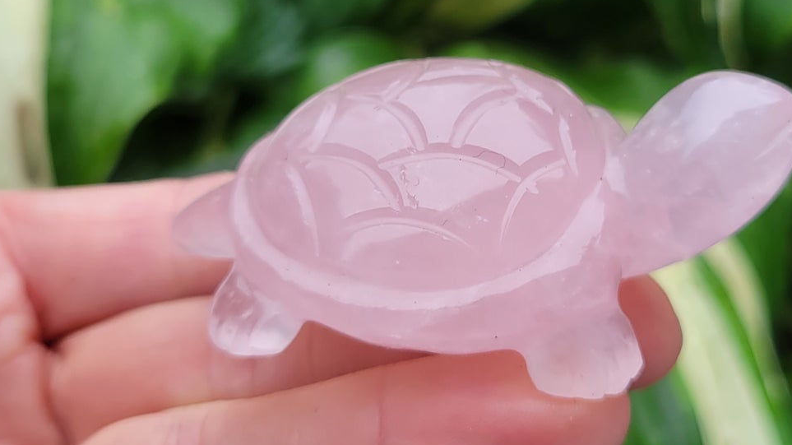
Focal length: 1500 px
* **the turtle shell depth value:** 185 mm
